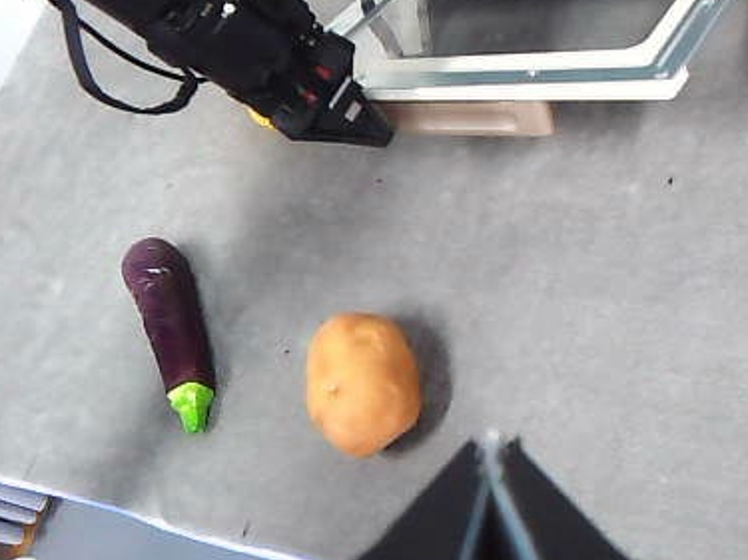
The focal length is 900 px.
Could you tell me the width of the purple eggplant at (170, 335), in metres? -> 0.039
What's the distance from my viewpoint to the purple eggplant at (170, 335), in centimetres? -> 61.5
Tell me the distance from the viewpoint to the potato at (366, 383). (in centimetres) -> 49.3
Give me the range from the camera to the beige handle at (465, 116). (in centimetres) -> 56.7
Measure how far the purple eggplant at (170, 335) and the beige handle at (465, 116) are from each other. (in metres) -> 0.252
